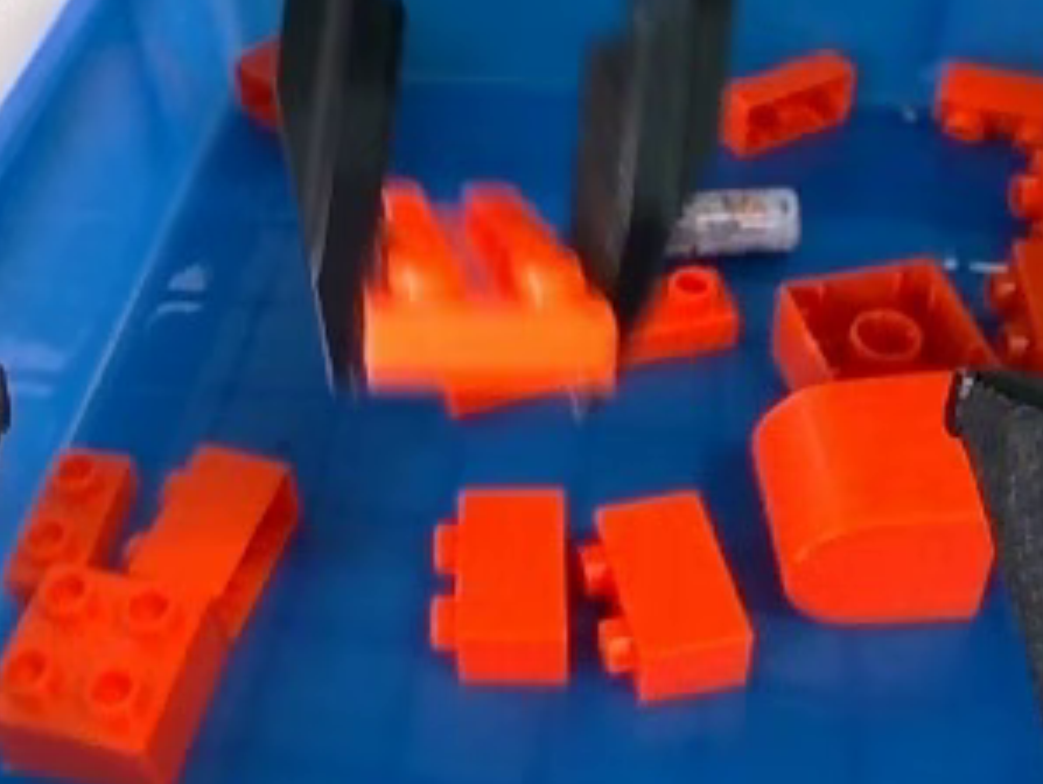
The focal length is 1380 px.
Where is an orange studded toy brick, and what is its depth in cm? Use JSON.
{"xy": [677, 631], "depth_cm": 21.5}
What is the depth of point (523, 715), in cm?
22.3
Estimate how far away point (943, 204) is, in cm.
29.3
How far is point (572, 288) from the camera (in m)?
0.198
